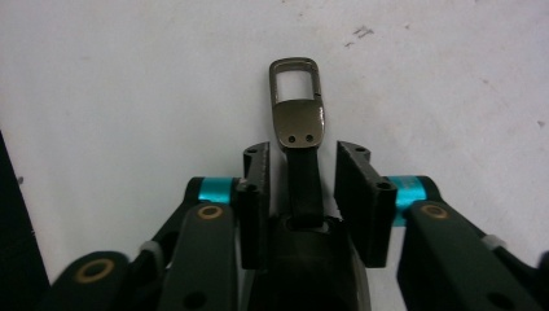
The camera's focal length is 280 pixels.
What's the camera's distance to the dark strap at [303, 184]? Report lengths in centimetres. around 9 cm
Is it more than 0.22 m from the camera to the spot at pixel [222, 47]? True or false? false
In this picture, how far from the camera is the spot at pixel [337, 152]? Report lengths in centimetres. around 9 cm
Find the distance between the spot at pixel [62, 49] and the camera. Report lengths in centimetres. around 13 cm
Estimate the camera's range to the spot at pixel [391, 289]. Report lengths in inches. around 4 in
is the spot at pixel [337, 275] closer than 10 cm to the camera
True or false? true
